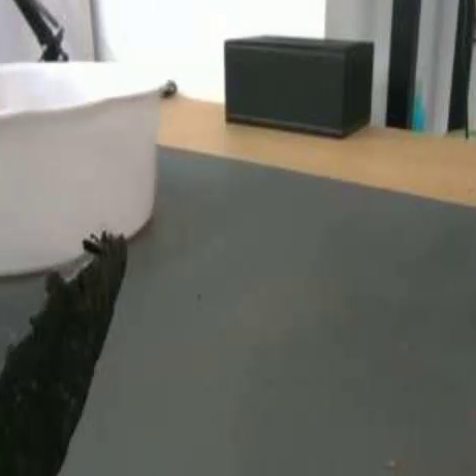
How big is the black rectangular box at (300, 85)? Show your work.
Real size ≈ 22.6 cm
Edges: (225, 81), (370, 90)
Apparent size = √((370 - 225)² + (90 - 81)²) = 145 px
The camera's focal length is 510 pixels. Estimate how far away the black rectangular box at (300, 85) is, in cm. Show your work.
Distance from the camera = focal length × real size / apparent size = 510 × 22.6 / 145 = 79.5 cm
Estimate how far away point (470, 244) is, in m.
0.437
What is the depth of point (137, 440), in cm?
25.2
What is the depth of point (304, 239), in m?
0.443
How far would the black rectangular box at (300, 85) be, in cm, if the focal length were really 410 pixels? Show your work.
Distance from the camera = focal length × real size / apparent size = 410 × 22.6 / 145 = 63.9 cm
